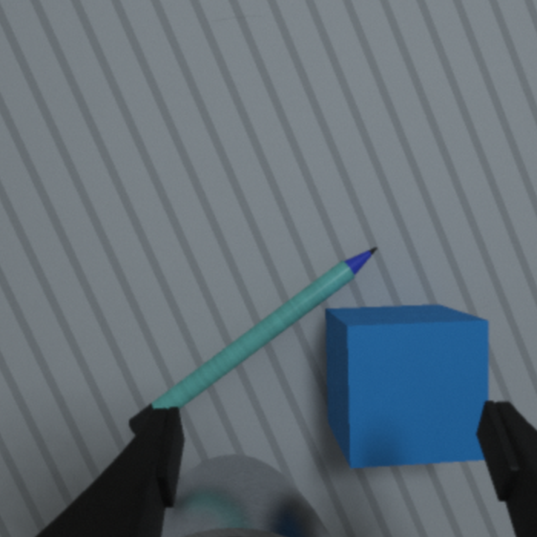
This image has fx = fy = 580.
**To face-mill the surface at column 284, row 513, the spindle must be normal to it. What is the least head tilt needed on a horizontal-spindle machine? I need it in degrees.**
2

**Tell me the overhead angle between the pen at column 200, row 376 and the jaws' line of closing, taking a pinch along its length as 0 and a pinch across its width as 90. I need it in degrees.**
35

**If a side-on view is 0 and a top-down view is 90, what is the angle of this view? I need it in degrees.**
86

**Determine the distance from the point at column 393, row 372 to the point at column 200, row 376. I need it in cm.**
9

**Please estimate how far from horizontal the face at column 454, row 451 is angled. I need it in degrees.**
0

